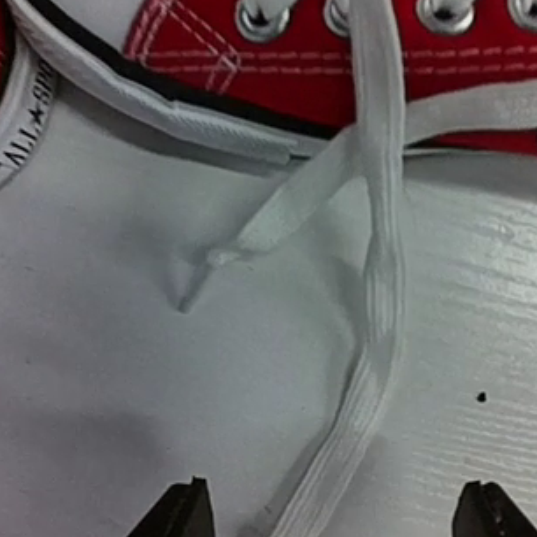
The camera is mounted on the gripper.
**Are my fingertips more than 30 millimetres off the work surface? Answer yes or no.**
yes

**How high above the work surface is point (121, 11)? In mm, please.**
44

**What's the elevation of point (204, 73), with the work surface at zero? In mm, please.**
40

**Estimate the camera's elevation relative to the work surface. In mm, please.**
142

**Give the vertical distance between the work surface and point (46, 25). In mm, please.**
41

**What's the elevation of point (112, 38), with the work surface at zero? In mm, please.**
42

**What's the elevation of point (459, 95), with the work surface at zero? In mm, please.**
47

